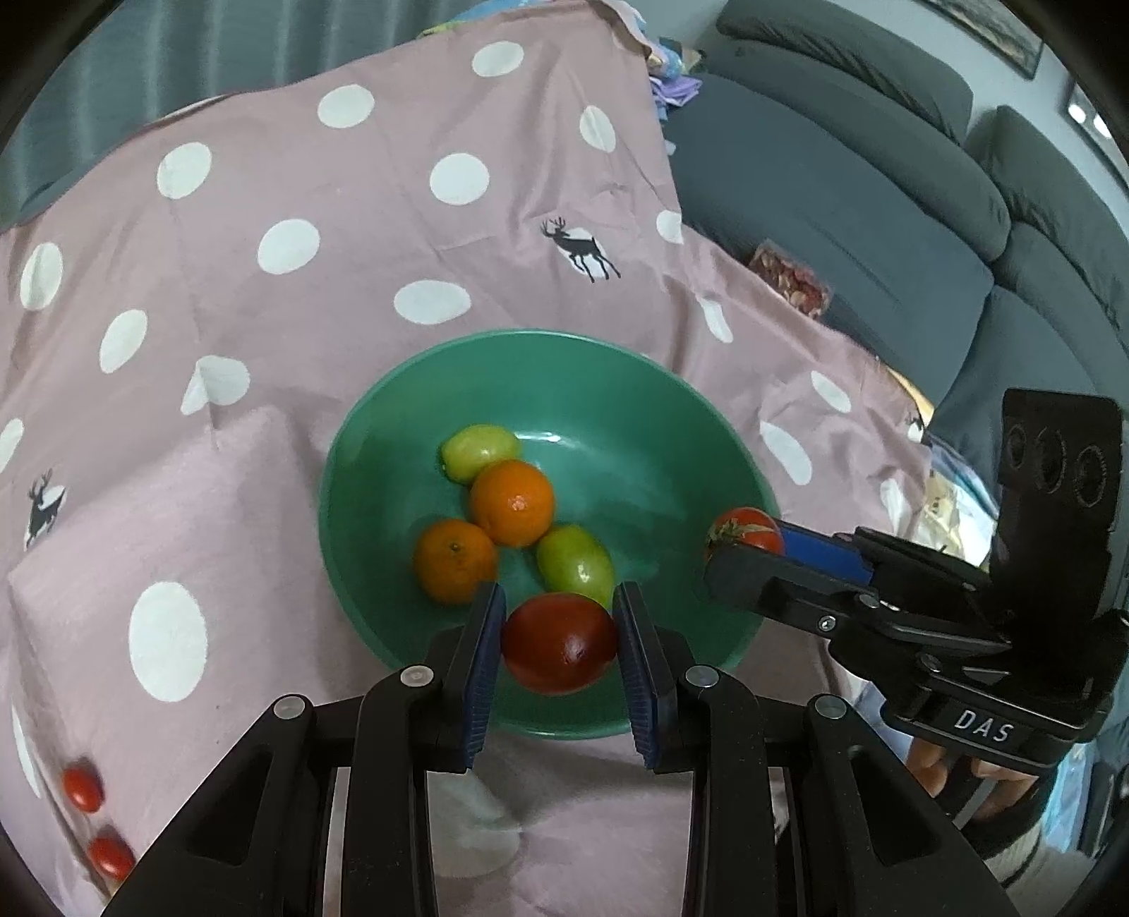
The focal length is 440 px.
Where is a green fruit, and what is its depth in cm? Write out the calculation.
Position in the image: (476, 447)
Edge pixels: (442, 468), (511, 432)
Span in the image = √((511 - 442)² + (468 - 432)²) = 78 px
Physical span ≈ 4.5 cm
Depth = focal length × physical span / span in the image = 440 × 4.5 / 78 = 25.4 cm
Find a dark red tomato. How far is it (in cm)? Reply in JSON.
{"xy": [558, 641], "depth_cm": 10.5}
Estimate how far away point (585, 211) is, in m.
0.449
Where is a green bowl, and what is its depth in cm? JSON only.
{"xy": [641, 460], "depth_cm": 27.4}
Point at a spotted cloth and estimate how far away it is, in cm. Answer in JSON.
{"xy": [378, 262], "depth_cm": 36.0}
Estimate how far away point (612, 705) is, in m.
0.144
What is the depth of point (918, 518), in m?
0.360
